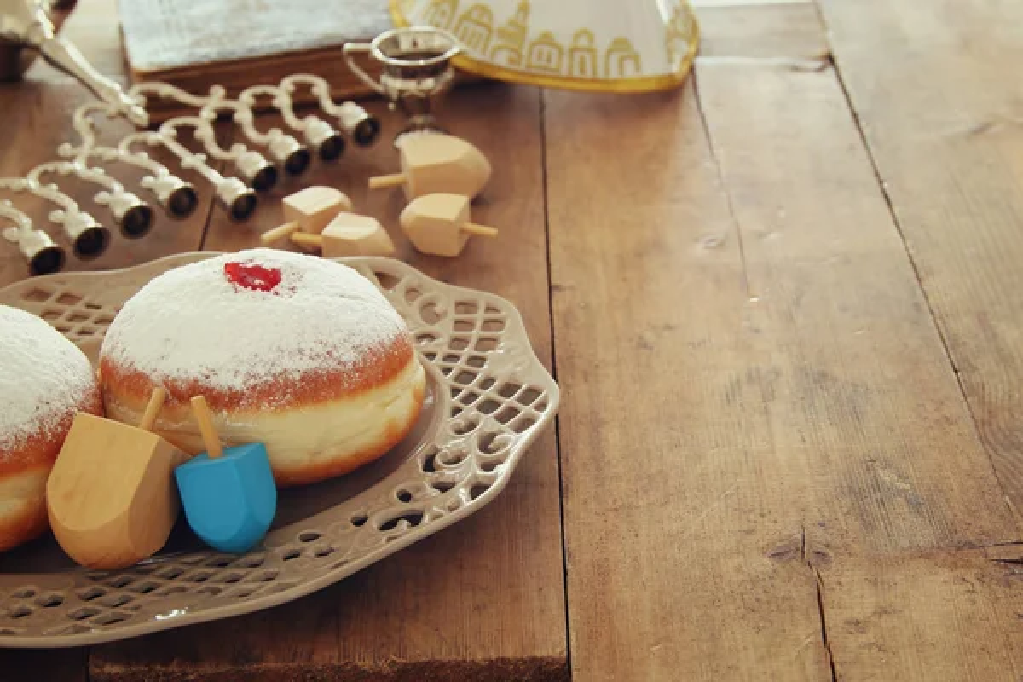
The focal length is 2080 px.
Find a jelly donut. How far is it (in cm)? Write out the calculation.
Position in the image: (270, 362)
Edge pixels: (109, 331), (423, 389)
Apparent size = sqrt((423 - 109)^2 + (389 - 331)^2) = 319 px
Real size ≈ 8.8 cm
Distance from the camera = focal length * real size / apparent size = 2080 * 8.8 / 319 = 57.4 cm
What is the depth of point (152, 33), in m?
0.86
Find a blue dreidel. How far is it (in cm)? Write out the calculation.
Position in the image: (227, 490)
Edge pixels: (200, 396), (244, 551)
Apparent size = sqrt((244 - 200)^2 + (551 - 396)^2) = 161 px
Real size ≈ 4.2 cm
Distance from the camera = focal length * real size / apparent size = 2080 * 4.2 / 161 = 54.3 cm
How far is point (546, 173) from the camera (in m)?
0.81
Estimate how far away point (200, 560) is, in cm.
55.1
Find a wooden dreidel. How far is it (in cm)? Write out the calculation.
Position in the image: (113, 490)
Edge pixels: (94, 568), (154, 391)
Apparent size = sqrt((154 - 94)^2 + (568 - 391)^2) = 187 px
Real size ≈ 4.9 cm
Distance from the camera = focal length * real size / apparent size = 2080 * 4.9 / 187 = 54.5 cm
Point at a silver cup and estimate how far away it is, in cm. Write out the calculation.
Position in the image: (410, 69)
Edge pixels: (346, 43), (442, 92)
Apparent size = sqrt((442 - 346)^2 + (92 - 43)^2) = 108 px
Real size ≈ 4.1 cm
Distance from the camera = focal length * real size / apparent size = 2080 * 4.1 / 108 = 79.0 cm
